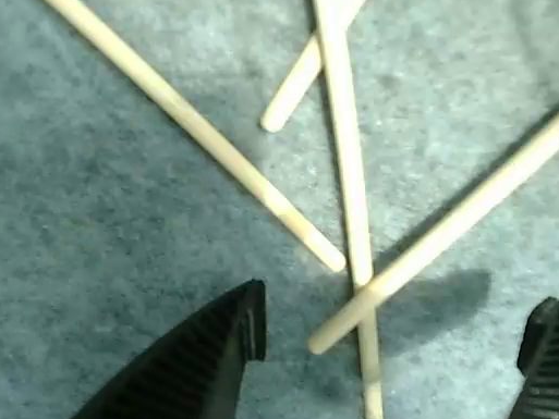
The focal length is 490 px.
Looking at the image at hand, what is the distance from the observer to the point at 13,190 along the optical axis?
143mm

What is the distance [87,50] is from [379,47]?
0.072 m

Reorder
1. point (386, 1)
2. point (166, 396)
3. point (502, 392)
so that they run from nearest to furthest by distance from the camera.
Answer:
1. point (166, 396)
2. point (386, 1)
3. point (502, 392)

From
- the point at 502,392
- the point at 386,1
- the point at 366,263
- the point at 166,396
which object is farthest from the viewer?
the point at 502,392

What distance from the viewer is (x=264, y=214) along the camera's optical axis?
0.142 metres

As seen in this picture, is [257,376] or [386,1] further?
[257,376]

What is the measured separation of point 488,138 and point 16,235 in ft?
0.451

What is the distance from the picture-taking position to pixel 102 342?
0.551ft

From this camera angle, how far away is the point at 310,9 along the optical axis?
116 millimetres

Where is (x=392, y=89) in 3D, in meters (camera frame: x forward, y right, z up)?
(0.123, 0.029, 0.030)

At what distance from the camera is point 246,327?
11.5 cm

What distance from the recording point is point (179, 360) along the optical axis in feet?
0.314

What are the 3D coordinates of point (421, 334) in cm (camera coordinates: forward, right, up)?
(15.8, 4.6, -4.0)

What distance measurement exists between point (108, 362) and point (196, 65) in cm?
10.8

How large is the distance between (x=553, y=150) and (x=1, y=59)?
0.140 m

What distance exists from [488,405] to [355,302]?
0.067m

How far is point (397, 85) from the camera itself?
123 millimetres

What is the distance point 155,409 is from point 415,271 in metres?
0.084

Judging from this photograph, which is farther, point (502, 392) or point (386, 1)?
point (502, 392)

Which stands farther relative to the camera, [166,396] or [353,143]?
[353,143]

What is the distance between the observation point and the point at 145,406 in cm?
8.5

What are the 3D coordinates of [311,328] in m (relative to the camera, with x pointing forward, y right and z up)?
(0.159, 0.010, -0.038)

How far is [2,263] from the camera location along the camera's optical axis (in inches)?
6.13
